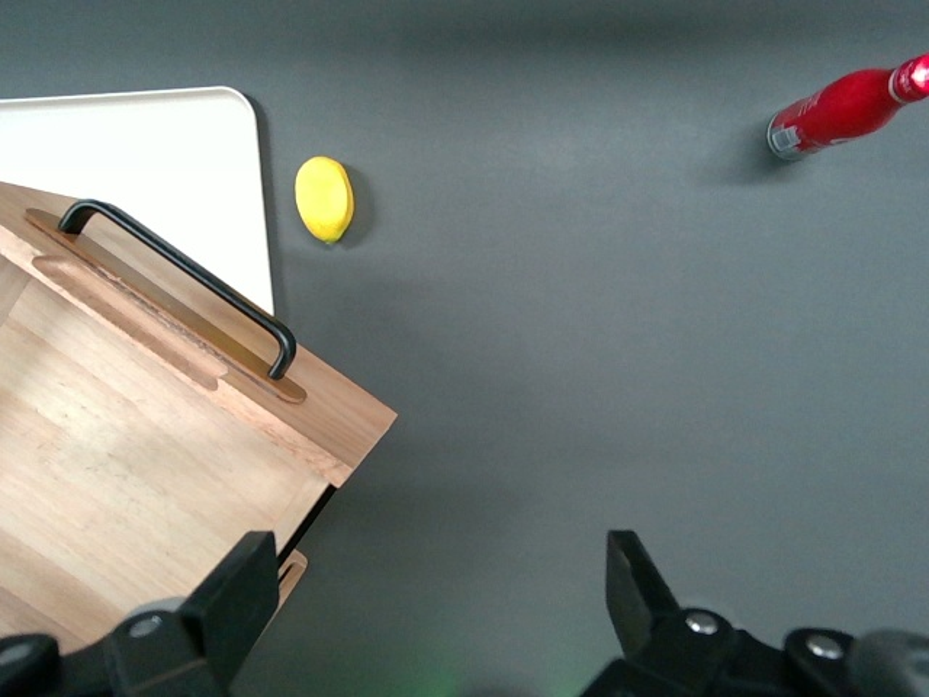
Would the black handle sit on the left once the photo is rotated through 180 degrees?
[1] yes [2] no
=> 2
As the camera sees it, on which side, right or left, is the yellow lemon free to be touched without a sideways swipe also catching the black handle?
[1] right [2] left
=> 1
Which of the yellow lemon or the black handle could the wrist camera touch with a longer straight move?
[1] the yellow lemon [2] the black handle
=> 1
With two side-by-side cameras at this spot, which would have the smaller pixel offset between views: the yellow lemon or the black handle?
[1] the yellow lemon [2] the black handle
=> 1
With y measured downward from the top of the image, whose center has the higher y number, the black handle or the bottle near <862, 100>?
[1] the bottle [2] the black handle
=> 2
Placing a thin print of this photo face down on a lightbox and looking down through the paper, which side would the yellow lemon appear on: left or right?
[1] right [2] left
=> 1
